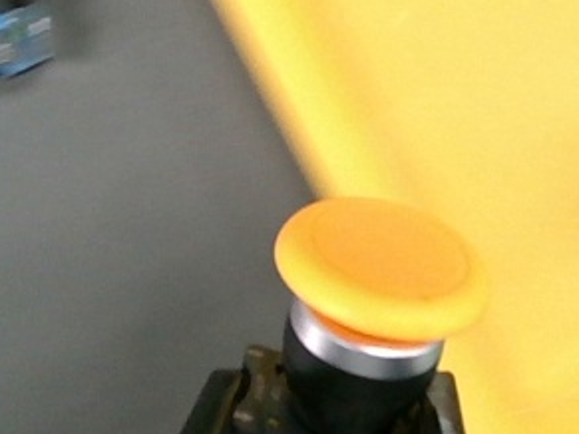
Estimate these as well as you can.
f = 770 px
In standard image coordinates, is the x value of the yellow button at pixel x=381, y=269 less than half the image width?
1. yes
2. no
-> 2
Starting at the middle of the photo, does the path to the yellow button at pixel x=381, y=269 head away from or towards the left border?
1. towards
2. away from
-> 2
